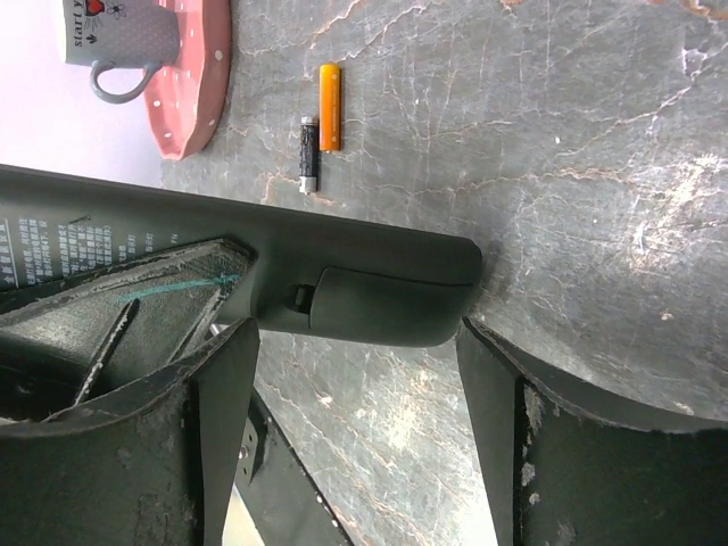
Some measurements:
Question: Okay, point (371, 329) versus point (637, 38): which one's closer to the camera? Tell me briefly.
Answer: Between point (637, 38) and point (371, 329), the nearer to the camera turns out to be point (637, 38).

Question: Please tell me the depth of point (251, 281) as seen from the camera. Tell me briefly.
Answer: From the lens, point (251, 281) is about 0.141 m away.

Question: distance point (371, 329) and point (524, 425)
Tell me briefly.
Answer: The distance separating point (371, 329) and point (524, 425) is roughly 0.077 m.

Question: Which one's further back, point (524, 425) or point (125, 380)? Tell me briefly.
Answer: Of point (524, 425) and point (125, 380), the one farther from the camera is point (125, 380).

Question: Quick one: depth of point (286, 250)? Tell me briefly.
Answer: Point (286, 250) has a depth from the camera of 0.142 m.

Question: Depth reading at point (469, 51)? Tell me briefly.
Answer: In camera coordinates, point (469, 51) has a depth of 0.167 m.

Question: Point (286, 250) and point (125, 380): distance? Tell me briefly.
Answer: A string stretched from point (286, 250) to point (125, 380) would measure 0.067 m.

